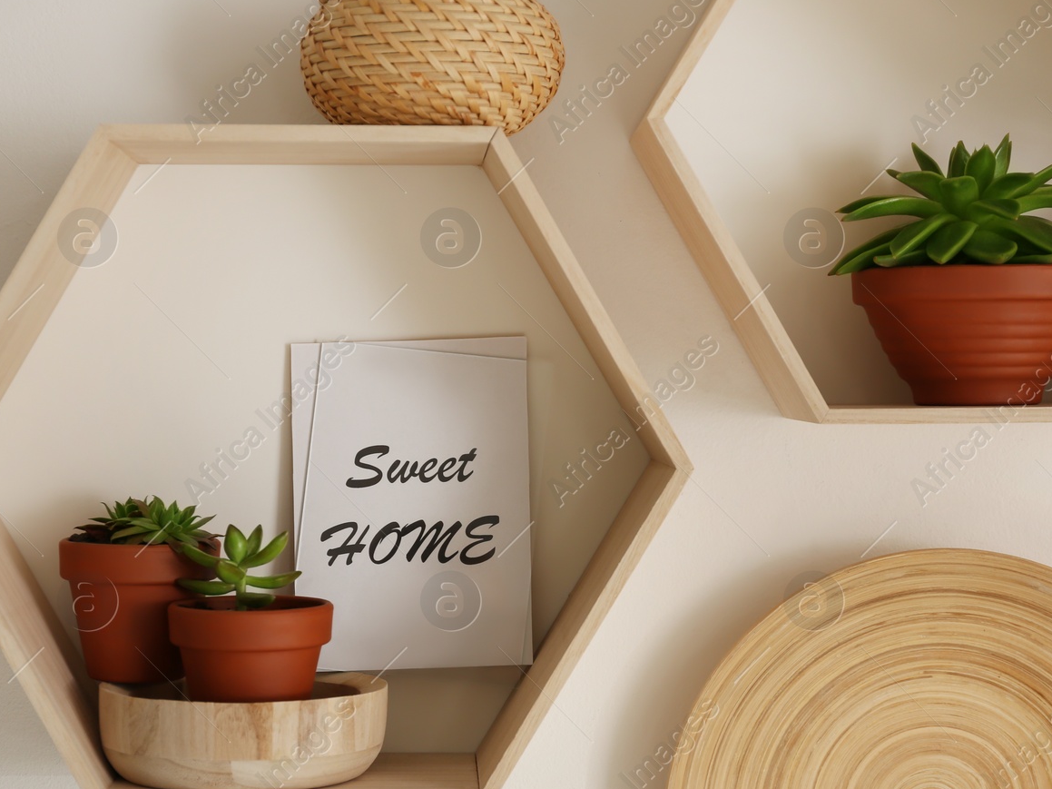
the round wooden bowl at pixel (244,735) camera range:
588 millimeters.
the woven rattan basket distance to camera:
594 millimeters.
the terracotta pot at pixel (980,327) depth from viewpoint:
630 millimeters.
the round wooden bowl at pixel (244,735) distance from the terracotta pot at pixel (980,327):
416 millimeters.
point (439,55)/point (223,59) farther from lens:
Point (223,59).
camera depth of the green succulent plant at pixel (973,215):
646 millimeters.
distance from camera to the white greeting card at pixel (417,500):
700 millimeters.
